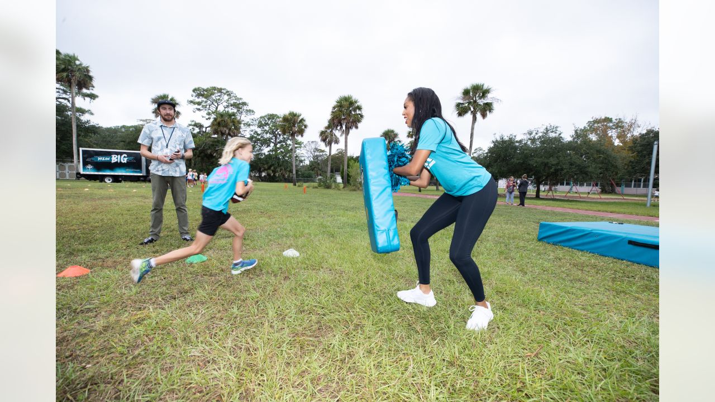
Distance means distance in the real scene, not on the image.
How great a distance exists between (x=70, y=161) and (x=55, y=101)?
48.9 metres

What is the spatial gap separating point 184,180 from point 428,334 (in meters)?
4.71

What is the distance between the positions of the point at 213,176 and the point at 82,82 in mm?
36261

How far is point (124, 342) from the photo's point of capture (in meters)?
2.00

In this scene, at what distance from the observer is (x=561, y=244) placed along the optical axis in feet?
17.7

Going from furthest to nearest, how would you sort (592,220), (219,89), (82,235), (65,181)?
(219,89)
(65,181)
(592,220)
(82,235)

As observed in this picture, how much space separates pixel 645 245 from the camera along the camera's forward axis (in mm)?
4148

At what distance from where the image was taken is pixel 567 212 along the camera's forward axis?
1312cm

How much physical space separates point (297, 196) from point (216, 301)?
568 inches

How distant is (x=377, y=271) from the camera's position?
3576mm

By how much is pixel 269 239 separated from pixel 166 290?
2410mm

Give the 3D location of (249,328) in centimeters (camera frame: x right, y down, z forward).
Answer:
(-84, 98, 222)

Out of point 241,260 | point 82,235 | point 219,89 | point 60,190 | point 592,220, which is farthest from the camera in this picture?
point 219,89

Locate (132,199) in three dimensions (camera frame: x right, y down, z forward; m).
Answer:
(-8.59, -0.07, 10.92)

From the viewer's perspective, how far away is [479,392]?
1640mm

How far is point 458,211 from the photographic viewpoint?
2.46 metres

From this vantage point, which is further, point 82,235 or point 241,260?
point 82,235

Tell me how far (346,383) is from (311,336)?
1.77ft

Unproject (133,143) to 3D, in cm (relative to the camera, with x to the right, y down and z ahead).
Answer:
(-3837, -982, 4916)

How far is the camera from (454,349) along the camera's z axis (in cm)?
200

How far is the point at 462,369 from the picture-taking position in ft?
5.97

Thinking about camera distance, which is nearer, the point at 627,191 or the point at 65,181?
the point at 65,181

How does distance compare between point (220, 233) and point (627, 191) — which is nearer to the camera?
point (220, 233)
